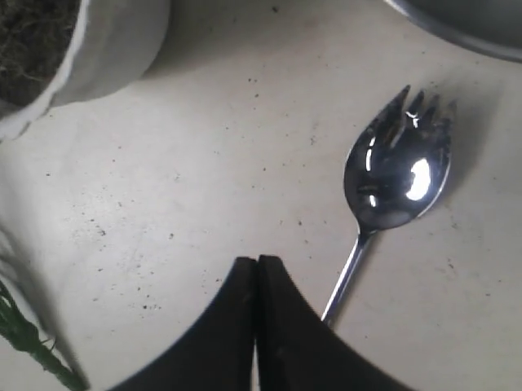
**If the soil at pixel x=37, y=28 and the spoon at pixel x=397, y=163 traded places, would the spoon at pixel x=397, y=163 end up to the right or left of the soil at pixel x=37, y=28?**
left

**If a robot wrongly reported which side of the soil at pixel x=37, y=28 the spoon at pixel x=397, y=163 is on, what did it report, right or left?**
left

